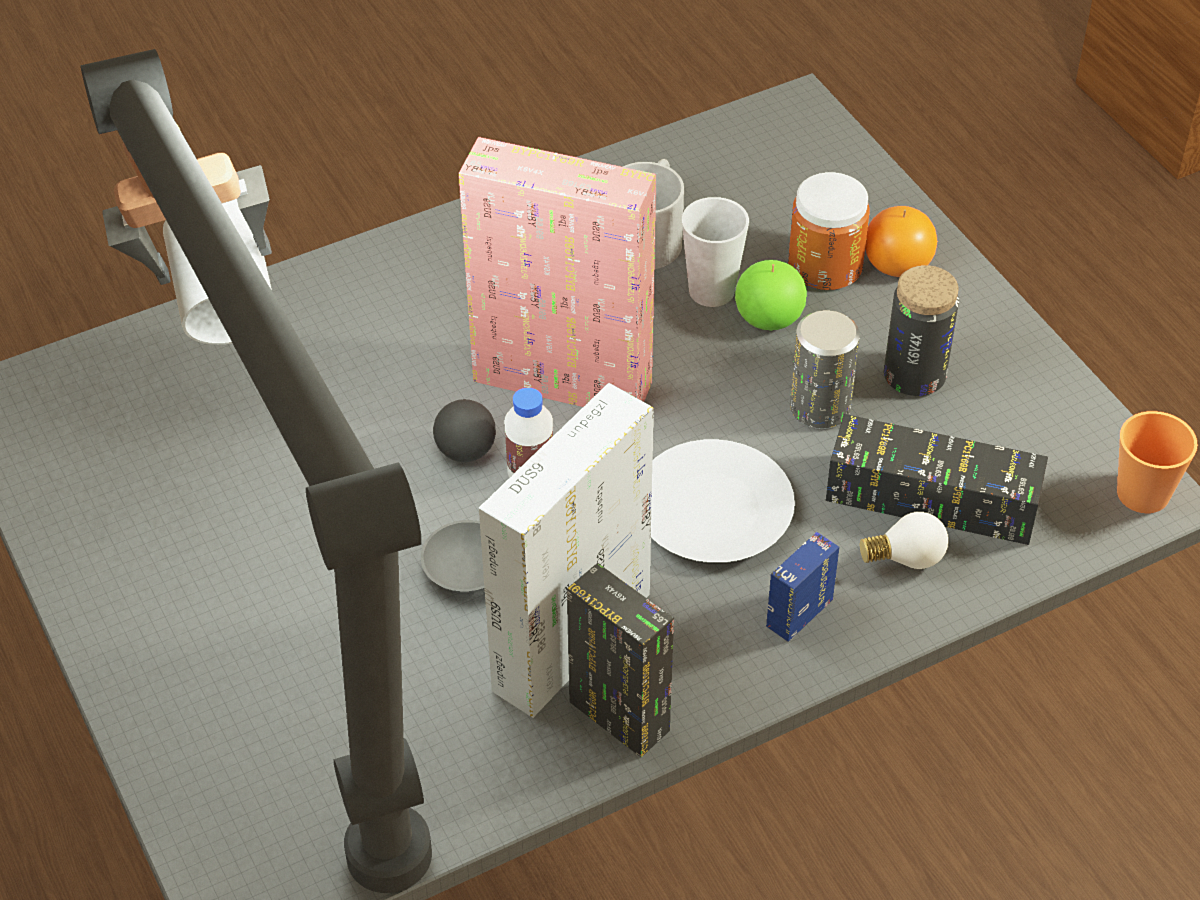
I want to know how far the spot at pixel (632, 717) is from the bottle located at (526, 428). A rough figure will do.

~0.4 meters

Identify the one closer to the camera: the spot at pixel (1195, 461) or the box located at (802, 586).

The box located at (802, 586) is closest.

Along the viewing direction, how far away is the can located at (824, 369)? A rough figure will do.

Somewhere near 2.3 meters.

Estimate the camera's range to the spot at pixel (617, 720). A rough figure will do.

2.1 meters or so.

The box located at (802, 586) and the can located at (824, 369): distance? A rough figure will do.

0.3 meters or so.

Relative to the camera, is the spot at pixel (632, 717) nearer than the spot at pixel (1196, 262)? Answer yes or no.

yes

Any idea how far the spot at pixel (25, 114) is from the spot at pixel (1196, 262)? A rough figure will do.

approx 2.1 meters

